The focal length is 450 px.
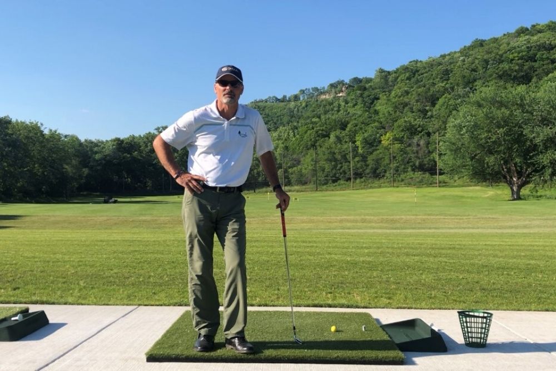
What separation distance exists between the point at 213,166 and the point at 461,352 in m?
2.56

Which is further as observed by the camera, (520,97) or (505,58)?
(505,58)

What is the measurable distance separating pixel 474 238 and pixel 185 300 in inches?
434

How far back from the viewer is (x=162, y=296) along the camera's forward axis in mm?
5910

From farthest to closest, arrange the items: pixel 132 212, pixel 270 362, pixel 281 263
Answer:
pixel 132 212 → pixel 281 263 → pixel 270 362

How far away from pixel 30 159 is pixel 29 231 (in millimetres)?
57654

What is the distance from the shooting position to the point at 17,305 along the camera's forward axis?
5.21 m

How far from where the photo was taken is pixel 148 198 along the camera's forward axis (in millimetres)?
64562

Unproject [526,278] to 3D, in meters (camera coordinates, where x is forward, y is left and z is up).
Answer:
(7.30, -4.06, -1.52)

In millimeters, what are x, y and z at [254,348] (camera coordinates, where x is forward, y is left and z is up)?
(3553, 183, -1294)

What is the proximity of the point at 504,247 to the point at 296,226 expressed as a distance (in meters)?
10.6

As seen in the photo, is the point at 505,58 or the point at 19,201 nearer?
the point at 19,201

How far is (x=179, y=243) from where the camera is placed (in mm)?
12055

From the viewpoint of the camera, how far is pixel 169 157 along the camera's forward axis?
12.6 ft

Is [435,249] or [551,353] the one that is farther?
[435,249]

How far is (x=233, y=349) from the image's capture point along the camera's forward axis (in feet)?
11.7

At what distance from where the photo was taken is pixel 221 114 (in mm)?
3717

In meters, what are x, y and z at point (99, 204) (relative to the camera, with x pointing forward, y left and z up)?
(41.06, 16.36, -1.79)

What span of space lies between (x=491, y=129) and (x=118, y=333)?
47.2 metres

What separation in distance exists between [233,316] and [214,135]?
1.47 m

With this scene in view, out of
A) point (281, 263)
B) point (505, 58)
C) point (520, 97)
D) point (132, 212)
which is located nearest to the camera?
point (281, 263)

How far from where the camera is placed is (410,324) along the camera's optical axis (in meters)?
4.31

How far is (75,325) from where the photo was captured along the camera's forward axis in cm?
433
